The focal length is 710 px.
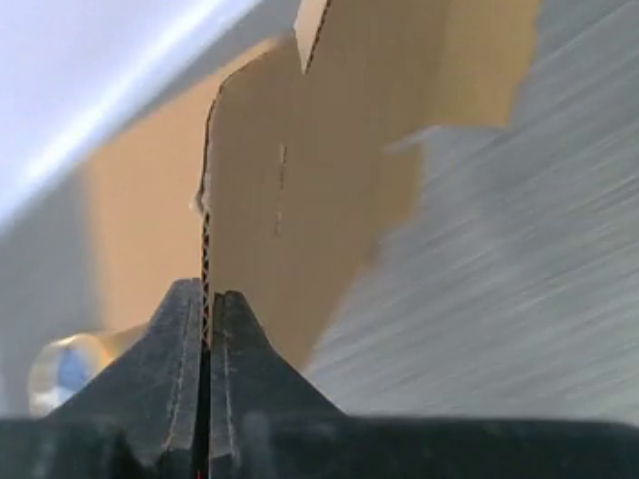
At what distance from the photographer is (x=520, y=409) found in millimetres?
483

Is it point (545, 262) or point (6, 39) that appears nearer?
point (545, 262)

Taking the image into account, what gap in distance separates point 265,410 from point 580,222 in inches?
16.48

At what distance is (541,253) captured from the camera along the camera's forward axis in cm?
47.9

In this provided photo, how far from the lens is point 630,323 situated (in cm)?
44.7

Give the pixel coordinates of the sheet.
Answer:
(363, 129)

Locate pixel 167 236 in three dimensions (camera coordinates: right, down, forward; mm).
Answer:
(-130, -2, 598)

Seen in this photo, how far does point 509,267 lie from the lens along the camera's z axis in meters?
0.491

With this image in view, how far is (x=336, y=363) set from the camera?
0.566 metres

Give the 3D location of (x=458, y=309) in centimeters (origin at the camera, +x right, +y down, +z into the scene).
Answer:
(9.4, 4.8, 51.0)

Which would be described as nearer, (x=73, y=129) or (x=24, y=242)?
(x=73, y=129)

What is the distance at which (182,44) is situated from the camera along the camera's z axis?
0.687 metres

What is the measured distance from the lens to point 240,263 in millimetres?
148

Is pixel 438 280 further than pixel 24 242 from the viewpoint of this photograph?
No

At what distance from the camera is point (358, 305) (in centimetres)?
55.7

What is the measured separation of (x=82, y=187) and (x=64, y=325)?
16.0cm

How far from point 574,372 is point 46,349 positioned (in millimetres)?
570

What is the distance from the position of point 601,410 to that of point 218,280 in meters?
0.378
